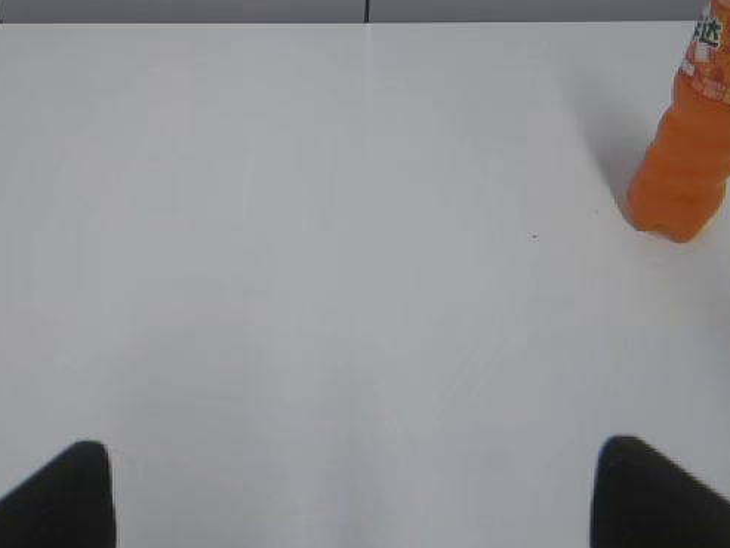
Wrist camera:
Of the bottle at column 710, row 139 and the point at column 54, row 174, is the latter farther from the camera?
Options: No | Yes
Yes
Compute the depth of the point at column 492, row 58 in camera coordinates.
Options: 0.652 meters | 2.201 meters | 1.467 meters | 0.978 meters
0.652 meters
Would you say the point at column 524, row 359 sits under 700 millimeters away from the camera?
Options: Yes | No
Yes
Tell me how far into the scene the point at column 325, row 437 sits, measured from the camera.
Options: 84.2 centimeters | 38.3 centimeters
38.3 centimeters
